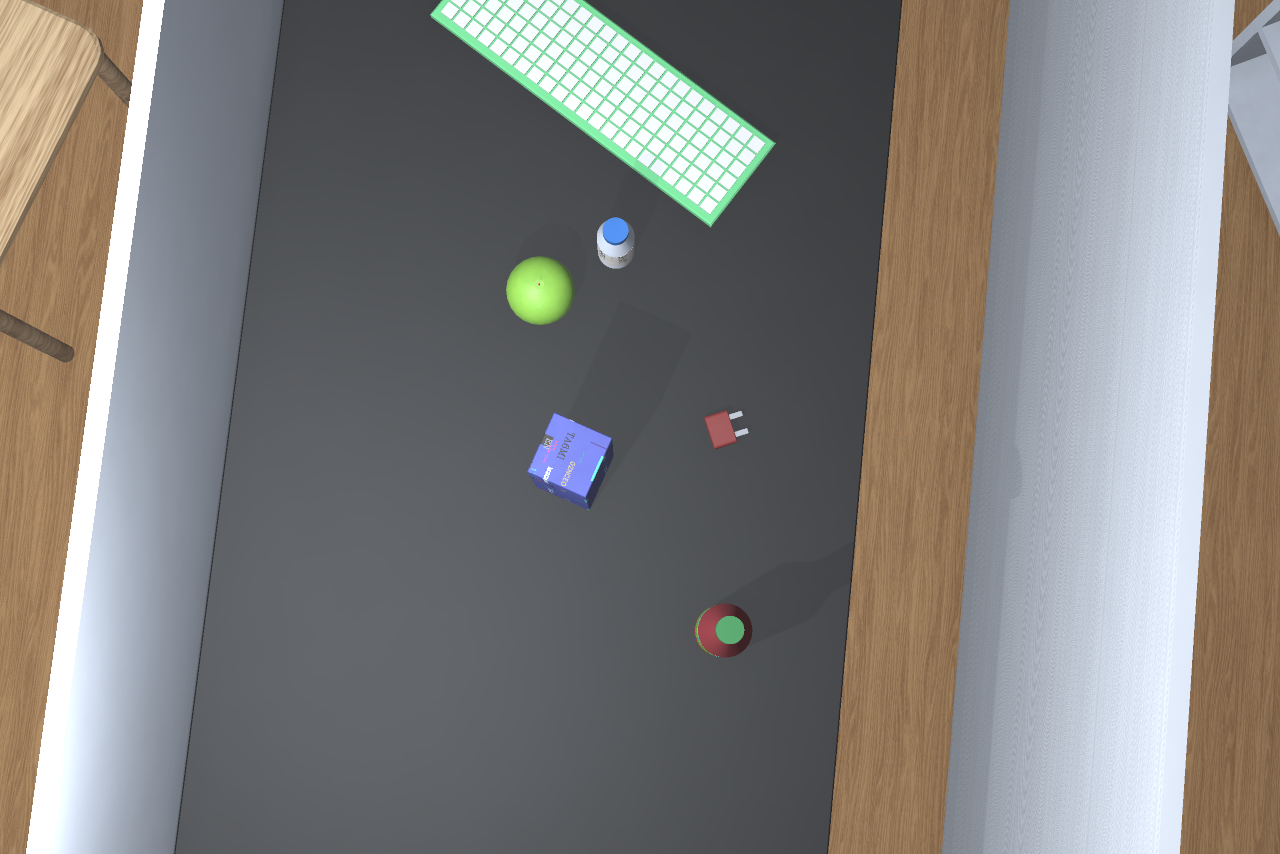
What depth would a depth sensor at the camera report for the bottle at pixel x=615, y=243, in m? Answer: approx. 2.10m
How far from the camera would you say the keyboard at pixel x=617, y=95 is, in m? Answer: approx. 2.21m
How far from the camera would you say the plug at pixel x=723, y=428 is, in m? Answer: approx. 2.17m
